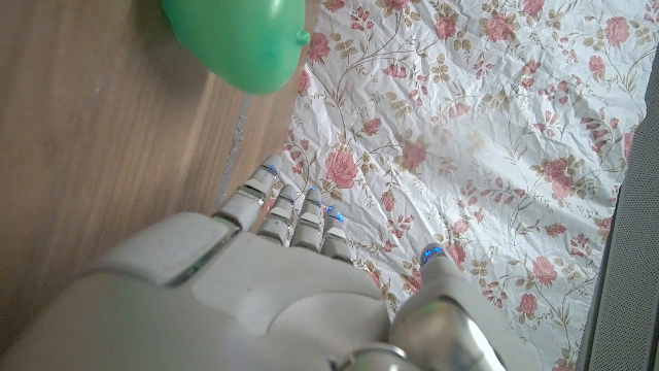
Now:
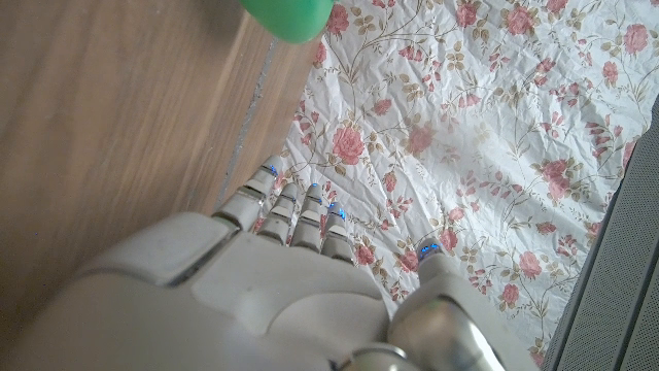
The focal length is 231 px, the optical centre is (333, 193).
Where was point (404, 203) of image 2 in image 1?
[405, 222]
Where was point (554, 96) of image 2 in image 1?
[544, 96]
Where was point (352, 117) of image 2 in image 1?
[343, 141]
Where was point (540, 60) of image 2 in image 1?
[524, 62]
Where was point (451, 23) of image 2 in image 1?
[431, 37]
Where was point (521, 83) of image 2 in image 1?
[509, 87]
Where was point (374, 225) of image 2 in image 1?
[377, 248]
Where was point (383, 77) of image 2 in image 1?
[370, 97]
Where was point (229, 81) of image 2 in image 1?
[202, 136]
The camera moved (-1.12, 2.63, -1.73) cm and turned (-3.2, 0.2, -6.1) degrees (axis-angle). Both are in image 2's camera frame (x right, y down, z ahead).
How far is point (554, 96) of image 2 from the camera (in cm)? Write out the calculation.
Same point in image 1: (544, 96)
Lens distortion: small, but non-square pixels can throw off triangulation
Depth ~ 55.1 cm
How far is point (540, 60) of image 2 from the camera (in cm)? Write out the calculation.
Same point in image 1: (524, 62)
Lens distortion: small, but non-square pixels can throw off triangulation
Depth ~ 53.9 cm
